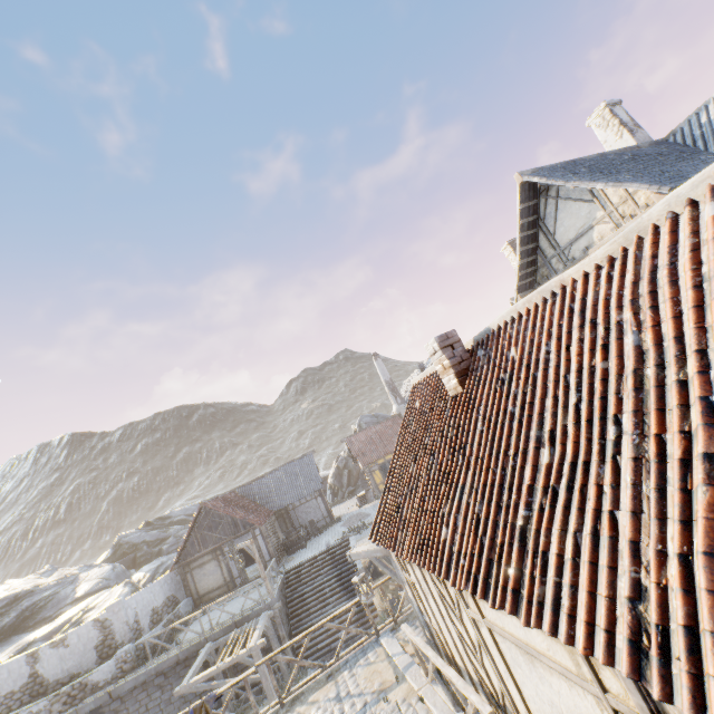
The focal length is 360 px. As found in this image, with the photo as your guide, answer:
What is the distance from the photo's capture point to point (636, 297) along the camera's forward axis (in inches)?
148

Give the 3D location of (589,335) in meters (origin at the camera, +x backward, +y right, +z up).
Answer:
(-4.16, 2.71, 0.25)

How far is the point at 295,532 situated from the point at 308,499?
3200 mm

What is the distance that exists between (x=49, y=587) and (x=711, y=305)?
1678 inches

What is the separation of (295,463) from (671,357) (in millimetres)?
31277

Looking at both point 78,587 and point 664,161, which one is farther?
point 78,587

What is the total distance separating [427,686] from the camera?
7.46 metres

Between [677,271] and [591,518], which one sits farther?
[677,271]

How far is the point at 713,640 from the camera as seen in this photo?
83.6 inches

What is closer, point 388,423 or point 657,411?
point 657,411

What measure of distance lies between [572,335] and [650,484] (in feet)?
7.05

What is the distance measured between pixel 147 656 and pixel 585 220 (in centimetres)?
2639

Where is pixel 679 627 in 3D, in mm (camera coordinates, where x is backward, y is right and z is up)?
(-2318, 2097, -1757)

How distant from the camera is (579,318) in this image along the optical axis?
446 centimetres

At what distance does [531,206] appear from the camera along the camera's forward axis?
35.9ft

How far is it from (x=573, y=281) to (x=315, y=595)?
21.6 m

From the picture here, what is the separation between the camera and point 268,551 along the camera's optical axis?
78.1ft

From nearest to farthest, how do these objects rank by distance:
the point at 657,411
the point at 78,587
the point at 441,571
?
the point at 657,411 < the point at 441,571 < the point at 78,587

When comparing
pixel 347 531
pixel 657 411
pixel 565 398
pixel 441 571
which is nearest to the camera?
pixel 657 411

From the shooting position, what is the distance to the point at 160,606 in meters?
20.8

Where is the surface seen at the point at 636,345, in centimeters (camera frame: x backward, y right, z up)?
(-350, 274, 11)

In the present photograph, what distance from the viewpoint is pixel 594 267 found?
15.1 ft

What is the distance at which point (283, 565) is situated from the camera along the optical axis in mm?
22312
